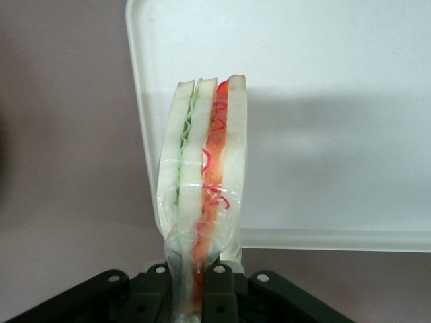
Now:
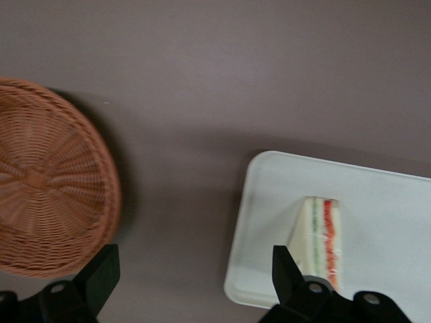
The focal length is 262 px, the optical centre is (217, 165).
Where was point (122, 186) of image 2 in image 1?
out of view
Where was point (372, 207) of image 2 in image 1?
[356, 50]
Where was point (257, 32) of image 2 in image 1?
out of view
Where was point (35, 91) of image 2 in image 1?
out of view
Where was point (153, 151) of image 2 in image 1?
out of view
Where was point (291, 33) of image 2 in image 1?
out of view
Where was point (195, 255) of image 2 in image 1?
[108, 188]
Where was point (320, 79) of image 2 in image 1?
out of view
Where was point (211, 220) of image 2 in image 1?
[111, 130]
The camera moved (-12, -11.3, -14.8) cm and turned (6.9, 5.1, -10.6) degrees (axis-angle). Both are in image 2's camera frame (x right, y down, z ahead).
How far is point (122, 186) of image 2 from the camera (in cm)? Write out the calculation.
Match in image 1: out of view, so can't triangulate
Depth ≈ 40.7 cm
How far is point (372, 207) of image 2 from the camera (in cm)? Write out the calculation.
Match in image 1: (356, 50)
Lens distortion: small
Without the rotation = (356, 50) rotated by (-6.9, -5.1, 10.6) degrees = (337, 113)
Parallax in y = 113 - 207 = -94 px
Pixels from centre = 113 - 165 = -52 px
Depth = (focal length * move down - pixels from centre * move ahead) / parallax = (262 * (-11.3) - (-52) * (-14.8)) / (-94) = (-2960.6 - 769.6) / (-94) = -3730.2 / (-94) = 39.7 cm
